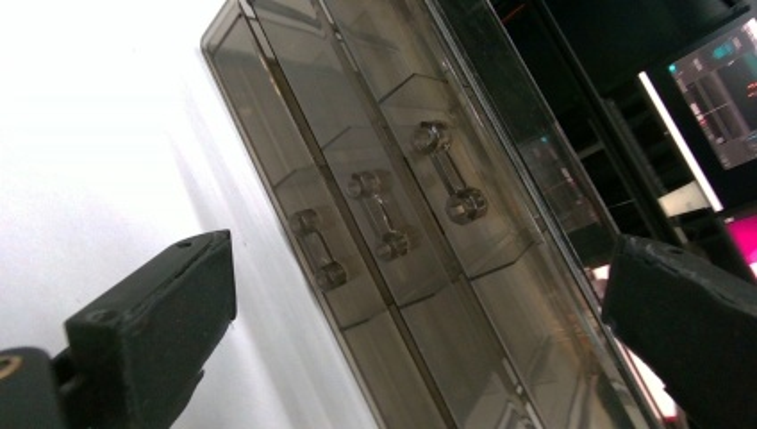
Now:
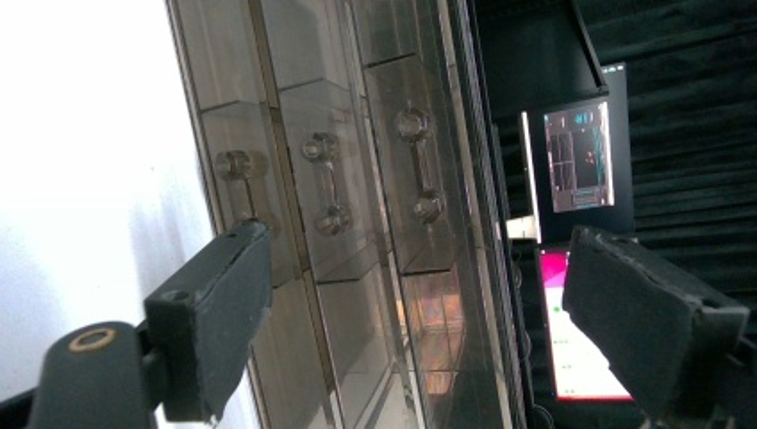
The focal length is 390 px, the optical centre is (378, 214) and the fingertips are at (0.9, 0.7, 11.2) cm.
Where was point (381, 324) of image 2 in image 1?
[480, 336]
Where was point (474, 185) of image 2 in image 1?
[506, 174]
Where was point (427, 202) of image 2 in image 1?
[464, 203]
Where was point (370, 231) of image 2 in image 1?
[433, 246]
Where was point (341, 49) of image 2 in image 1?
[358, 94]
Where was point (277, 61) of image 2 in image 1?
[314, 126]
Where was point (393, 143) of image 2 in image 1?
[422, 160]
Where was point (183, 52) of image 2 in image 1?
[251, 147]
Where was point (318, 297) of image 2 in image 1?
[406, 321]
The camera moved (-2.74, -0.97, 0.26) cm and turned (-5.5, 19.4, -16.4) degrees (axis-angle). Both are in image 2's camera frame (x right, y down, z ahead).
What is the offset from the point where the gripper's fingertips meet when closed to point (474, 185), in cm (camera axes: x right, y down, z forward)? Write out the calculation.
Match in image 1: (506, 174)
Lens distortion: small
Without the rotation = (506, 174) rotated by (5.5, -19.4, 16.4) degrees = (383, 157)
Parallax in x = 383 - 474 = -91 px
Pixels from centre = 383 - 378 = 5 px
Depth = (focal length · move right - pixels from centre · move ahead) / parallax = (390 · (-2.74) - 5 · 0.26) / (-91) = (-1068.6 - 1.3) / (-91) = -1069.9 / (-91) = 11.8 cm
Right of the camera = (x - centre x) · depth / focal length = (474 - 378) · 11.8 / 390 = 2.9 cm
Down from the camera = (y - centre y) · depth / focal length = (185 - 214) · 11.8 / 390 = -0.9 cm
From the fingertips = (right, down, depth) - fingertips = (2.9, -0.9, 11.8) - (0.9, 0.7, 11.2) = (2.0, -1.6, 0.6) cm
Between the fingers? maybe
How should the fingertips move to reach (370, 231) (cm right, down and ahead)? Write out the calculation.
Match in image 1: (433, 246)
Lens distortion: small
Without the rotation = (433, 246) rotated by (5.5, -19.4, 16.4) degrees = (295, 204)
Parallax in x = 295 - 370 = -75 px
Pixels from centre = 295 - 378 = -83 px
Depth = (focal length · move right - pixels from centre · move ahead) / parallax = (390 · (-2.74) - (-83) · 0.26) / (-75) = (-1068.6 - (-21.58)) / (-75) = -1047.02 / (-75) = 14.0 cm
Right of the camera = (x - centre x) · depth / focal length = (370 - 378) · 14.0 / 390 = -0.3 cm
Down from the camera = (y - centre y) · depth / focal length = (231 - 214) · 14.0 / 390 = 0.6 cm
From the fingertips = (right, down, depth) - fingertips = (-0.3, 0.6, 14.0) - (0.9, 0.7, 11.2) = (-1.2, -0.1, 2.8) cm
Between the fingers? no
